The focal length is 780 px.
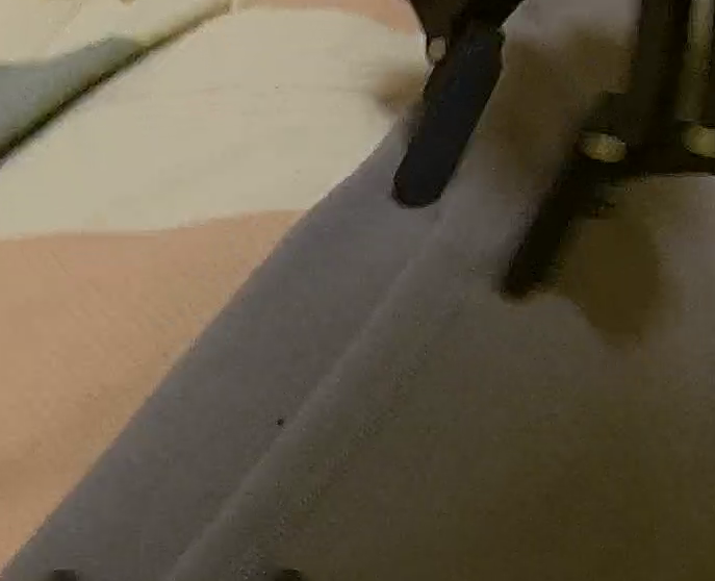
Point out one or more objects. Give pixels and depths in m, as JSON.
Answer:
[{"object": "grey trousers", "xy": [538, 460], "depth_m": 0.196}]

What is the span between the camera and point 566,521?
0.621 feet

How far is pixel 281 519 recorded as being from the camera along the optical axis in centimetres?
16.7

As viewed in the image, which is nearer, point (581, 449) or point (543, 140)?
point (581, 449)

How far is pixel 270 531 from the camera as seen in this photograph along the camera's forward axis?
6.47 inches

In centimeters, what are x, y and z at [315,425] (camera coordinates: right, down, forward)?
(-1.0, 3.2, 18.2)

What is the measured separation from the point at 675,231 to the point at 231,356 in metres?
0.166

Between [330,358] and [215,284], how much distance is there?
44 mm

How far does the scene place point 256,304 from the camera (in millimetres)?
203

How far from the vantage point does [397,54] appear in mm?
310

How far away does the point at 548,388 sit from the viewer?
0.209 meters

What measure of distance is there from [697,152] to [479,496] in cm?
9.9

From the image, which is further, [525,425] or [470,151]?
[470,151]

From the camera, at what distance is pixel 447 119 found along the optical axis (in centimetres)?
23.0

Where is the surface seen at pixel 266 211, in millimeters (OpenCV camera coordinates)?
(-27, -24, 238)

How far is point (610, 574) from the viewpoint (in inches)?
7.32

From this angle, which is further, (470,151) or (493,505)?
(470,151)
